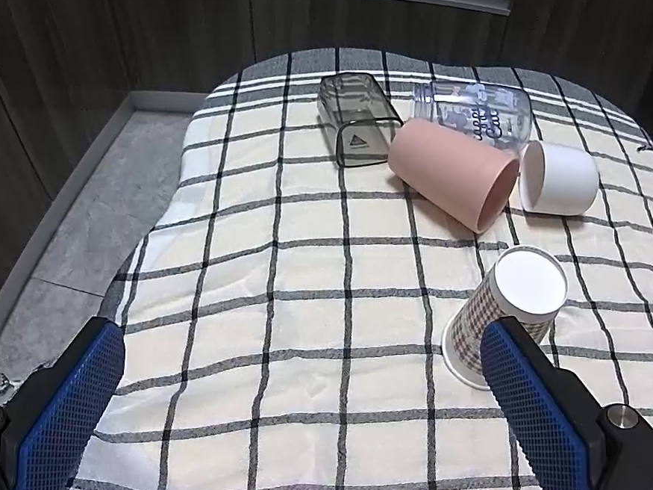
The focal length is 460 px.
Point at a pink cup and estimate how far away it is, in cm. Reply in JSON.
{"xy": [463, 174], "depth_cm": 36.3}
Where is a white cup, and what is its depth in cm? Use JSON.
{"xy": [558, 177], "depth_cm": 36.4}
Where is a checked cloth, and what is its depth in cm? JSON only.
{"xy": [289, 481], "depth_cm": 25.2}
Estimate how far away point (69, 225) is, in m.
1.029
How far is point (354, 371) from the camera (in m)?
0.309
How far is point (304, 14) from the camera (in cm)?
101.2
